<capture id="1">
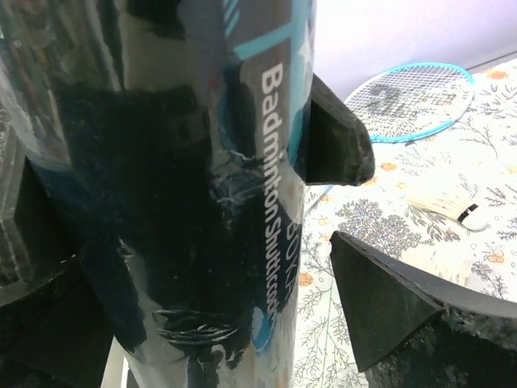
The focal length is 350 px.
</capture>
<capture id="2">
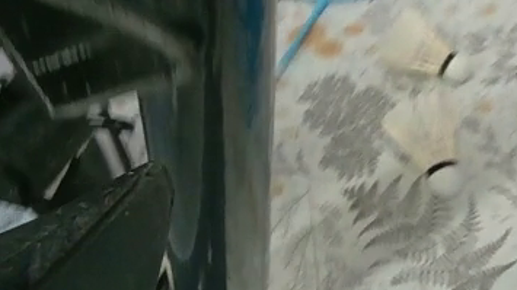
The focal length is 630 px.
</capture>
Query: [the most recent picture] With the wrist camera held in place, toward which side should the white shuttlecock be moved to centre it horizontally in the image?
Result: Left
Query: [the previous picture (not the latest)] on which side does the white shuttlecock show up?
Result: Right
